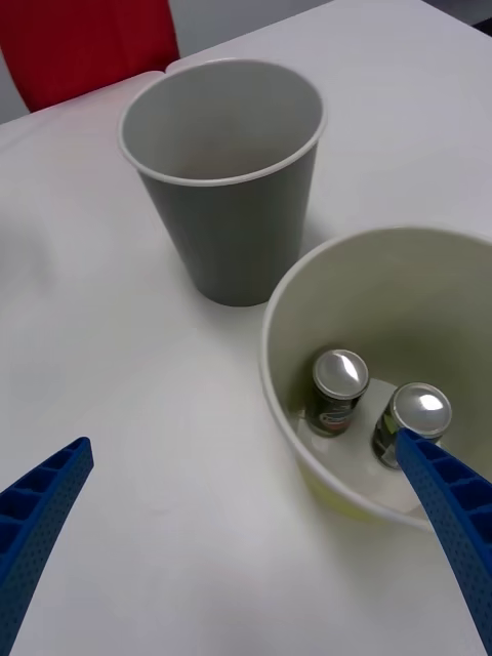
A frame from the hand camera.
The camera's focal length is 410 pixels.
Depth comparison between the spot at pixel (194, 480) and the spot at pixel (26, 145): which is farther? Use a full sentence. Of the spot at pixel (194, 480) and the spot at pixel (26, 145), the camera is farther from the spot at pixel (26, 145).
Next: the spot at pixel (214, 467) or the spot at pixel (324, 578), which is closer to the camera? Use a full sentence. Checking the spot at pixel (214, 467) against the spot at pixel (324, 578), the one with less depth is the spot at pixel (324, 578).
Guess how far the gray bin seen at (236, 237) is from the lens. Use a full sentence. From the lens, the gray bin seen at (236, 237) is about 417 mm away.
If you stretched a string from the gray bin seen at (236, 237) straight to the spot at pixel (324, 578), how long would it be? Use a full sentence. The estimated distance from the spot at pixel (324, 578) to the gray bin seen at (236, 237) is 345 mm.
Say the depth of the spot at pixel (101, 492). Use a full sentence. The camera is separated from the spot at pixel (101, 492) by 432 mm.
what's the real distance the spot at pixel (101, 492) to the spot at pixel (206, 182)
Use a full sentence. Taking depth into account, the spot at pixel (101, 492) and the spot at pixel (206, 182) are 336 mm apart.
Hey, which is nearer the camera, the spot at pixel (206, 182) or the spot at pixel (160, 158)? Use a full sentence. Depth-wise, of the spot at pixel (206, 182) and the spot at pixel (160, 158), the nearer is the spot at pixel (206, 182).
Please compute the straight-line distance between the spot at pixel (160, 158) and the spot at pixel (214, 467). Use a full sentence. The actual distance between the spot at pixel (160, 158) and the spot at pixel (214, 467) is close to 351 mm.
